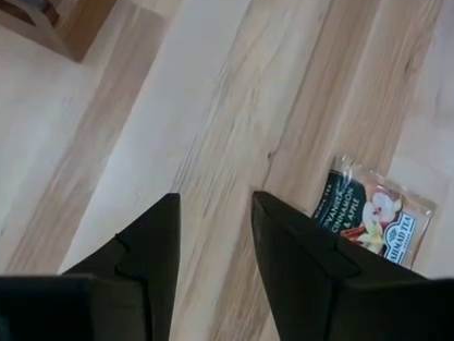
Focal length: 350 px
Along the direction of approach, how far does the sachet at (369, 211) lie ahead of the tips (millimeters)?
105 mm.
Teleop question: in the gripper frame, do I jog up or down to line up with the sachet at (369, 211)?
Shift down.
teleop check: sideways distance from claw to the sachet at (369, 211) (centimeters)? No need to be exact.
Probably 11 cm to the right.
